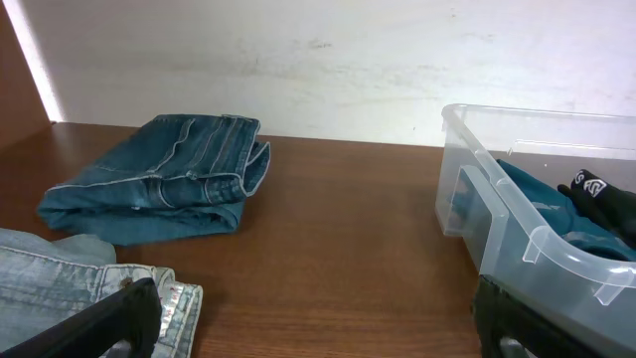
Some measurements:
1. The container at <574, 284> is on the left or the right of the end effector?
Right.
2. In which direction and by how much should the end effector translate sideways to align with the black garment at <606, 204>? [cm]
29.4 centimetres to the right.
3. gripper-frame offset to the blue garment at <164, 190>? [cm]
16.7 centimetres to the left, then 9.1 centimetres down, then 23.5 centimetres forward.
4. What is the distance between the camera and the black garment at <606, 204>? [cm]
About 32.6 centimetres.
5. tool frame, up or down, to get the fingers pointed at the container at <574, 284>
Down.
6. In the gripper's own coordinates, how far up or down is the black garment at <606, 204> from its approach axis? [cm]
9.4 centimetres down.
